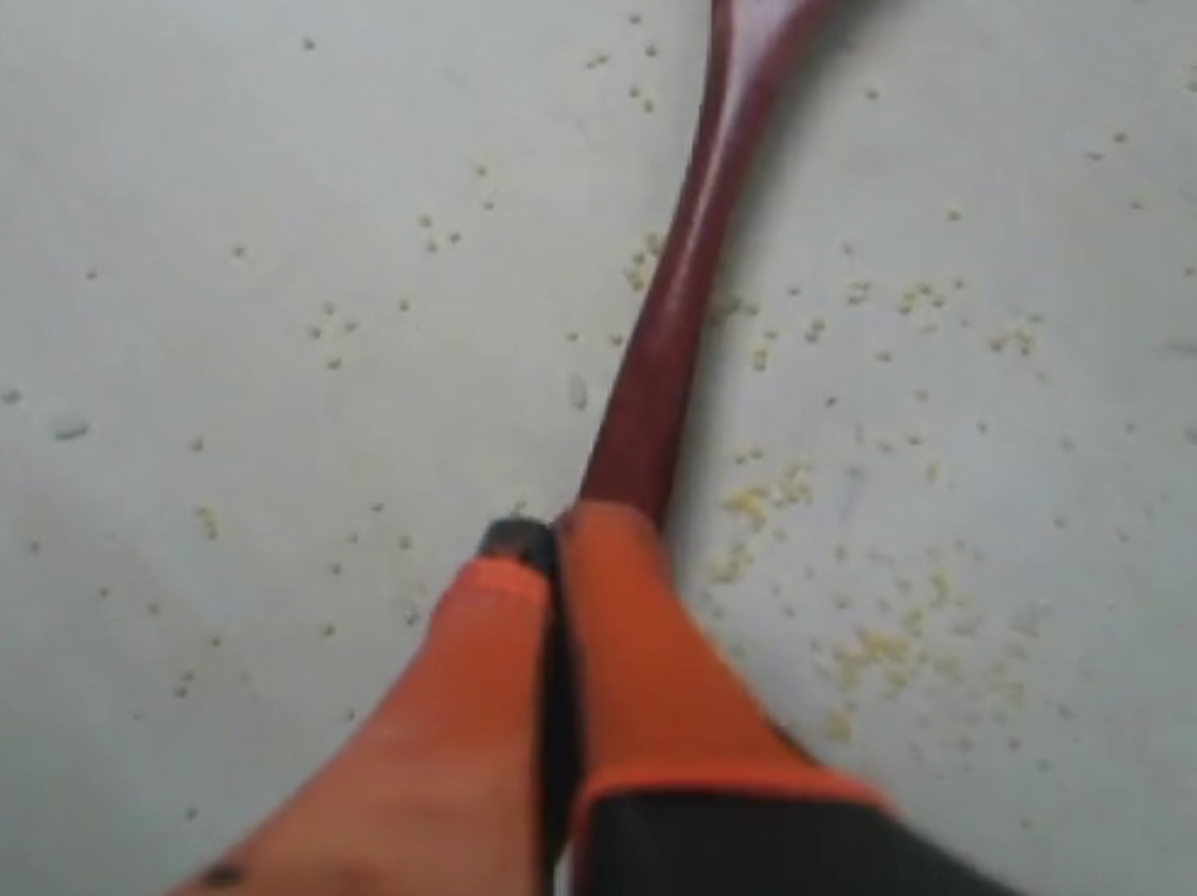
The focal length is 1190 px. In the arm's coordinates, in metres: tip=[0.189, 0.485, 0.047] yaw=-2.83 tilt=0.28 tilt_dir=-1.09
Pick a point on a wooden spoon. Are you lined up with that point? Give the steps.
Wooden spoon: at (707, 219)
Spot straight below the gripper: (566, 497)
Offset right in the image ≈ 0.018 m
Offset up in the image ≈ 0.039 m
Image right, in the arm's axes = (cos(yaw), sin(yaw)) = (cos(-2.83), sin(-2.83)) = (-0.952, -0.307)
Image up, in the arm's axes = (-sin(yaw), cos(yaw)) = (0.307, -0.952)
Move = offset right × image right + offset up × image up = 0.018 × (-0.952, -0.307) + 0.039 × (0.307, -0.952) = (-0.005, -0.043) m
Goal = tip + move = (0.189, 0.485) + (-0.005, -0.043) = (0.184, 0.442) m
Distance to move = √((-0.005)² + (-0.043)²) = 0.043 m
Lined up (within 0.02 m)? 0.043 ≥ 0.02, so no
